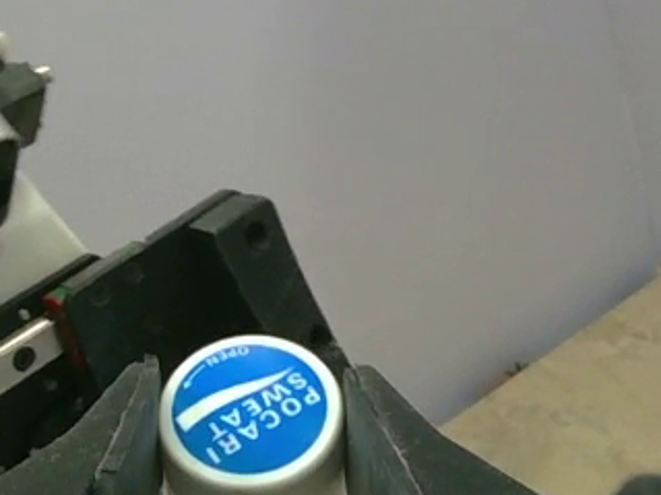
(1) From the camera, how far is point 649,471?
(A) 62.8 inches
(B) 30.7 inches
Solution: B
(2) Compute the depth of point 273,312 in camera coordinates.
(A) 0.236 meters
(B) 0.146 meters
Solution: A
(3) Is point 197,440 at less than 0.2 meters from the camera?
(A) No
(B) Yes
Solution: B
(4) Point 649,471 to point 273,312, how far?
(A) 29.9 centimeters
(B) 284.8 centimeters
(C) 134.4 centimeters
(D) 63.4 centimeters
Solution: D
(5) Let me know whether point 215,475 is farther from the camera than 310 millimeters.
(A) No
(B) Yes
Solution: A
